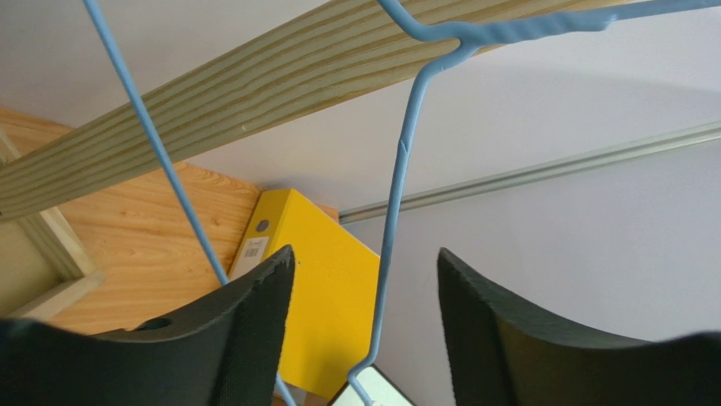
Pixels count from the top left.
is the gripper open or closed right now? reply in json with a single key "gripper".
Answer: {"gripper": "open"}
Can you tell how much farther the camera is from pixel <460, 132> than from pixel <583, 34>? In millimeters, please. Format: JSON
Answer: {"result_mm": 202}
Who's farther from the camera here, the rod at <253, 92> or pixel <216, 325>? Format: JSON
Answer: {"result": "rod at <253, 92>"}
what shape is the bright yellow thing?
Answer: boxy, with flat sides
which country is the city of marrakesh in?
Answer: morocco
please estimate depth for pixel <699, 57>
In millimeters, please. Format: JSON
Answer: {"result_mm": 459}
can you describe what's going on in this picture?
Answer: two dark gripper fingers reach in from the bottom of a tilted view, with thin blue wire-like pieces running across in front. behind them there's a pale wooden beam, a wooden surface and a yellow box. the background on the right is a plain light wall with a pale strip along it.
